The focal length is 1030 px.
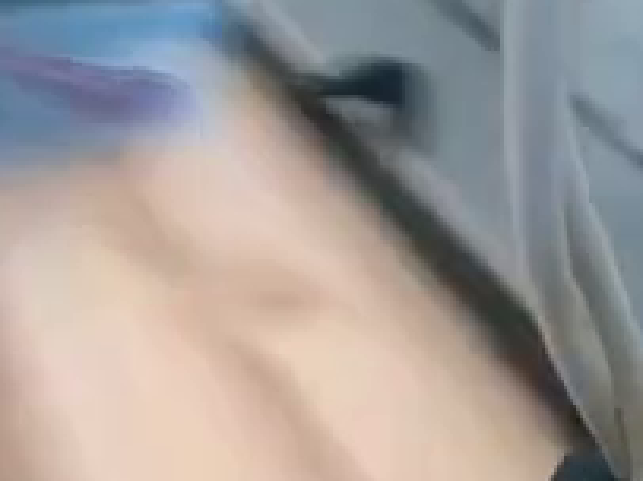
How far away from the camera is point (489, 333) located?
48.0 cm

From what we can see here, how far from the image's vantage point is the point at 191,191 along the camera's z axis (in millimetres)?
563

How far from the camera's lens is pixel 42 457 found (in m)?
0.406

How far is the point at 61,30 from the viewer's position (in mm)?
547

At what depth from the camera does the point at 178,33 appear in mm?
575

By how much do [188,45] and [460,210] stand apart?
169 mm

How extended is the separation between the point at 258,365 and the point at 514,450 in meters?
0.116

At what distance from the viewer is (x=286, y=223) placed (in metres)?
0.545

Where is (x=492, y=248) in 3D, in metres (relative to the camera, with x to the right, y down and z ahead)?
(0.086, 0.004, 0.511)

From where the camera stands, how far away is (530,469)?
41.0 centimetres

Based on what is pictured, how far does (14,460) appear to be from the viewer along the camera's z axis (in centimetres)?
40.4

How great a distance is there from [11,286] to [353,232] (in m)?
0.161

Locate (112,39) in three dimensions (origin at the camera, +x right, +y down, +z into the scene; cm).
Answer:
(-10.0, -10.0, 56.1)

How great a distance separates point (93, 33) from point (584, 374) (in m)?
0.497

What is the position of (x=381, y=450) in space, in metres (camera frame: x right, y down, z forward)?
(0.025, 0.085, 0.416)

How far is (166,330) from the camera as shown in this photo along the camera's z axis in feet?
1.544
